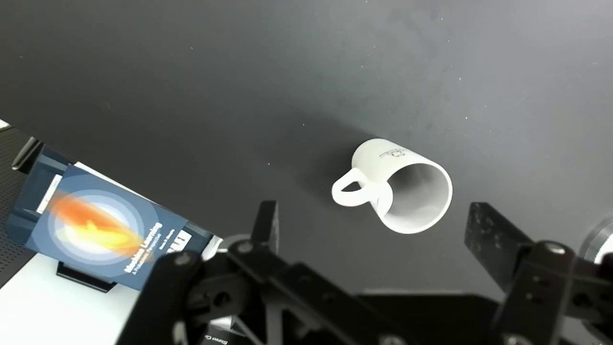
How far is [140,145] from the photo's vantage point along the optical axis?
1.423 feet

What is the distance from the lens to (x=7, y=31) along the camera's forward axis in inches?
14.68

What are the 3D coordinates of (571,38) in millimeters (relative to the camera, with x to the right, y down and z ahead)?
(357, -185, 478)

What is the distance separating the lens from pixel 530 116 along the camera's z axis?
0.51 m

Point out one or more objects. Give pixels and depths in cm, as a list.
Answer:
- white spoon (386, 197): 36.9 cm
- white mug (414, 189): 44.6 cm
- blue book (96, 230): 69.9 cm

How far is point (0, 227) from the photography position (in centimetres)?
72.7

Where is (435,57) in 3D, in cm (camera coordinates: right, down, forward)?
(16.5, -15.1, 45.6)

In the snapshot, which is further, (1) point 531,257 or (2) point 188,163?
(2) point 188,163

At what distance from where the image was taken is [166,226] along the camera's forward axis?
2.371 feet

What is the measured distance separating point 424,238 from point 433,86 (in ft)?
0.76

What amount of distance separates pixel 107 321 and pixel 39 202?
314 millimetres

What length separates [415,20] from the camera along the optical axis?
43.7 centimetres

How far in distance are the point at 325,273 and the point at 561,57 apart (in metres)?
0.46

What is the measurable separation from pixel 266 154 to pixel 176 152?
4.45 inches

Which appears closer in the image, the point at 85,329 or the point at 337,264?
the point at 337,264

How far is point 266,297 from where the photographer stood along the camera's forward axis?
9.5 centimetres

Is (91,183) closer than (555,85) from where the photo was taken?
No

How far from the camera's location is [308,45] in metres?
0.43
